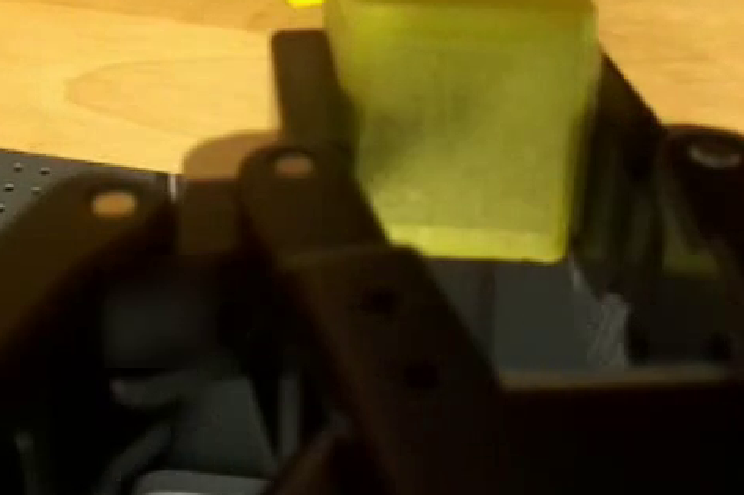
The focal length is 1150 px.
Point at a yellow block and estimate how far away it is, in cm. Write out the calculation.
Pixel: (469, 123)
Edge pixels: (343, 92), (596, 103)
Size in pixels = sqrt((596 - 343)^2 + (103 - 92)^2) = 253 px
Actual size ≈ 3.1 cm
Depth = focal length * actual size / size in pixels = 1150 * 3.1 / 253 = 14.1 cm
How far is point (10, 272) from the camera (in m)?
0.105
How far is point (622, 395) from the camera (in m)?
0.091
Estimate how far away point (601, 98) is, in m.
0.146
